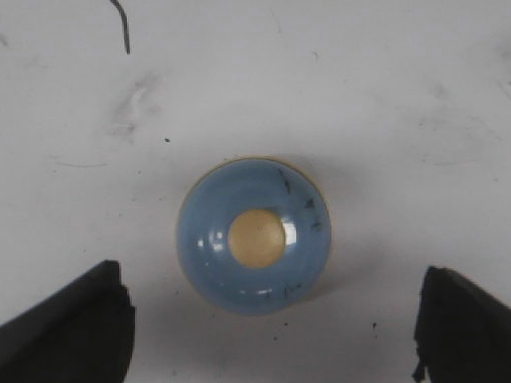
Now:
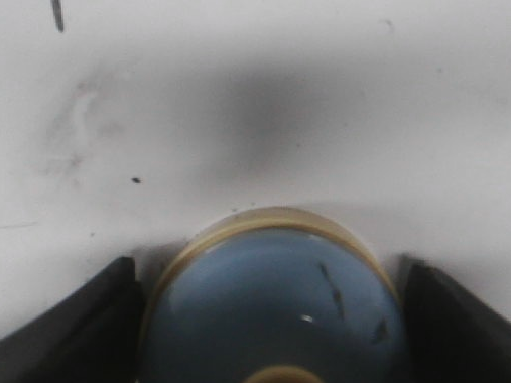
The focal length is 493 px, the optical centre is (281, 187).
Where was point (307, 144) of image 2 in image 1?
[269, 121]
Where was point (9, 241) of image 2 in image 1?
[89, 174]
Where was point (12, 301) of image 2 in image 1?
[89, 211]
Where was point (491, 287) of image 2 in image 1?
[377, 208]
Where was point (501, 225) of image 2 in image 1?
[382, 171]
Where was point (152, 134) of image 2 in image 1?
[178, 113]
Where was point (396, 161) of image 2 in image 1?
[321, 132]
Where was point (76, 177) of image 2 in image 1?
[131, 137]
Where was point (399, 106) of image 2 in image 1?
[322, 100]
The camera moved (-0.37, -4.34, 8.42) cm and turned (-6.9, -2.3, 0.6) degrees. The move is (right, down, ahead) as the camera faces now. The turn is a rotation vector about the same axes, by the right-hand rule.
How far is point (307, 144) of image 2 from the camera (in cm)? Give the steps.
Same point in image 1: (269, 121)
Lens distortion: small
Without the rotation = (269, 121) rotated by (6.9, 2.3, -0.6) degrees = (288, 59)
Disparity in y = 59 − 144 = -85 px
Pixels from centre = 59 − 187 = -128 px
Depth = (focal length × move down − pixels from centre × move ahead) / disparity = (493 × (-4.34) − (-128) × 8.42) / (-85) = (-2139.62 − (-1077.76)) / (-85) = -1061.86 / (-85) = 12.5 cm
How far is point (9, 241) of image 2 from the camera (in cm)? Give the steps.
Same point in image 1: (89, 174)
Lens distortion: small
Without the rotation = (89, 174) rotated by (6.9, 2.3, -0.6) degrees = (109, 117)
Disparity in y = 117 − 241 = -124 px
Pixels from centre = 117 − 187 = -70 px
Depth = (focal length × move down − pixels from centre × move ahead) / disparity = (493 × (-4.34) − (-70) × 8.42) / (-124) = (-2139.62 − (-589.4)) / (-124) = -1550.22 / (-124) = 12.5 cm
